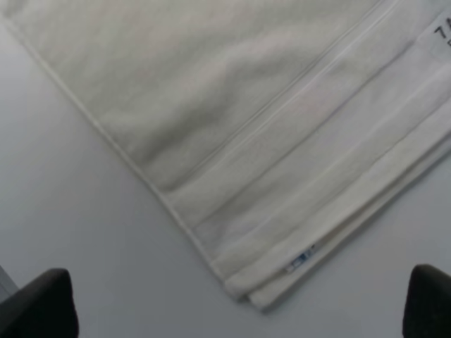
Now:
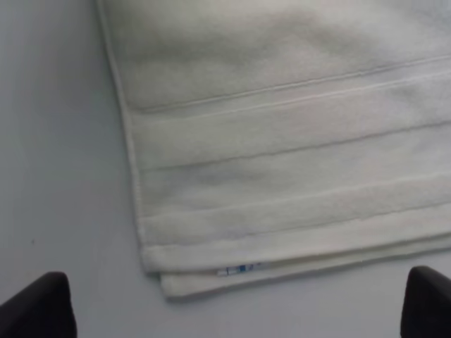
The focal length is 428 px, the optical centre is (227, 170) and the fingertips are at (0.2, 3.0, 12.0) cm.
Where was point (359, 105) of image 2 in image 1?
[313, 97]
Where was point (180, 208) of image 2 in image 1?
[234, 239]
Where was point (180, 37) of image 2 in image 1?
[169, 127]
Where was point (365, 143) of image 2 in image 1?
[334, 118]
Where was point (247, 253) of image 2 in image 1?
[300, 244]
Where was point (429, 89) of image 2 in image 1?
[354, 55]
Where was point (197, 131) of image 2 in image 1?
[214, 180]
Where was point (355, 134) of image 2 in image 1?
[323, 117]
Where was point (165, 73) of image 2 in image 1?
[172, 155]
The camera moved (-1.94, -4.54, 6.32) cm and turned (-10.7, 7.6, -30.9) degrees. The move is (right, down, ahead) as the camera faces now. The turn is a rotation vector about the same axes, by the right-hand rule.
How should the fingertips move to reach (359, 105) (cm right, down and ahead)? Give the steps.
Same point in image 1: (313, 97)
Lens distortion: small
Corrected for the turn = (313, 97) rotated by (10.7, -7.6, 30.9) degrees = (307, 59)
Shift in x = 307 - 359 = -52 px
Pixels from centre = 307 - 227 = 80 px
Depth = (focal length * move right - pixels from centre * move ahead) / shift = (428 * (-1.94) - 80 * 6.32) / (-52) = (-830.32 - 505.6) / (-52) = -1335.92 / (-52) = 25.7 cm
Right of the camera = (x - centre x) * depth / focal length = (359 - 227) * 25.7 / 428 = 7.9 cm
Down from the camera = (y - centre y) * depth / focal length = (105 - 170) * 25.7 / 428 = -3.9 cm
From the fingertips = (right, down, depth) - fingertips = (7.9, -3.9, 25.7) - (0.2, 3.0, 12.0) = (7.7, -6.9, 13.7) cm
Would closing now pinch that exact spot? no
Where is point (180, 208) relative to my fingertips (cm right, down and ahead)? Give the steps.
Same point in image 1: (234, 239)
Lens distortion: small
Corrected for the turn = (234, 239) rotated by (10.7, -7.6, 30.9) degrees = (164, 141)
Shift in y = 141 - 208 = -67 px
Pixels from centre = 141 - 170 = -29 px
Depth = (focal length * move down - pixels from centre * move ahead) / shift = (428 * (-4.54) - (-29) * 6.32) / (-67) = (-1943.12 - (-183.28)) / (-67) = -1759.84 / (-67) = 26.3 cm
Right of the camera = (x - centre x) * depth / focal length = (180 - 227) * 26.3 / 428 = -2.9 cm
Down from the camera = (y - centre y) * depth / focal length = (208 - 170) * 26.3 / 428 = 2.3 cm
From the fingertips = (right, down, depth) - fingertips = (-2.9, 2.3, 26.3) - (0.2, 3.0, 12.0) = (-3.1, -0.7, 14.3) cm
Would closing now pinch that exact spot? no
